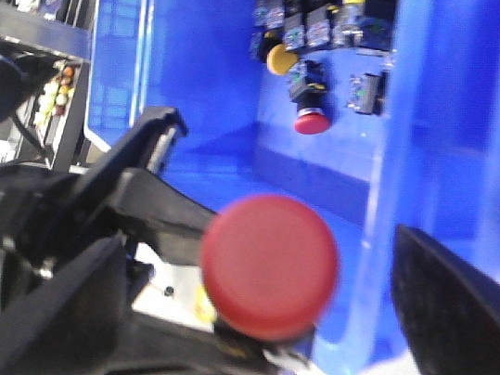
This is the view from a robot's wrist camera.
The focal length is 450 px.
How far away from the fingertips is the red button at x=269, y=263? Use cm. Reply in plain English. Right now, the red button at x=269, y=263 is 0.4 cm from the gripper tips.
